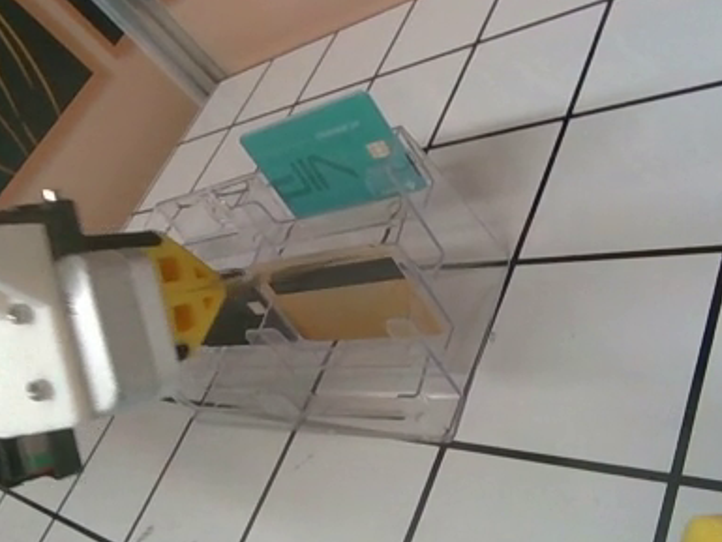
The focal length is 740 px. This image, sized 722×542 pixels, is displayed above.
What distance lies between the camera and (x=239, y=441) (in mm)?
423

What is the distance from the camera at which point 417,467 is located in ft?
1.096

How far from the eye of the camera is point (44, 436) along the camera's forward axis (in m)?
0.222

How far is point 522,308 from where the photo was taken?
355 millimetres

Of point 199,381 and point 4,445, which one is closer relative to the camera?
point 4,445

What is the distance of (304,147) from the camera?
13.94 inches

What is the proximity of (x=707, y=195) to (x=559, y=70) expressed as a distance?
15.3cm

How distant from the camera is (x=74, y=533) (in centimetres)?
46.8

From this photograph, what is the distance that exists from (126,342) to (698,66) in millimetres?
322

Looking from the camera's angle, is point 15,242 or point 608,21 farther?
point 608,21

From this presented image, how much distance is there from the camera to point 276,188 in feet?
1.251

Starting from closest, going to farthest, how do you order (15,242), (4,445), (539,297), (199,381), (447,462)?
(15,242), (4,445), (447,462), (539,297), (199,381)

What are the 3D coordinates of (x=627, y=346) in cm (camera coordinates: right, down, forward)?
(10.7, 3.0, 30.8)

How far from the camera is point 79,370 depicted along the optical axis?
0.182m

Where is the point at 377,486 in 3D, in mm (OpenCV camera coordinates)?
(7, 99, 340)

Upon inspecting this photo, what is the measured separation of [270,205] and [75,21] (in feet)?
1.759

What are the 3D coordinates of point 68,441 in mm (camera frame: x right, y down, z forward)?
(-93, 54, 227)

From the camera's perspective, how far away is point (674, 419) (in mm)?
277

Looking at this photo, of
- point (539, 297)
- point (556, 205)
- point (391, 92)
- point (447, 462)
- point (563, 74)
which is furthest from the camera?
point (391, 92)

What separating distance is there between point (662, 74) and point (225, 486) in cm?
31.9

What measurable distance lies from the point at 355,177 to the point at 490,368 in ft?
0.356

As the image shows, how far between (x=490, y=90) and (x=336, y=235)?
0.627ft

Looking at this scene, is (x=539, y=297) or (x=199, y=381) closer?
(x=539, y=297)
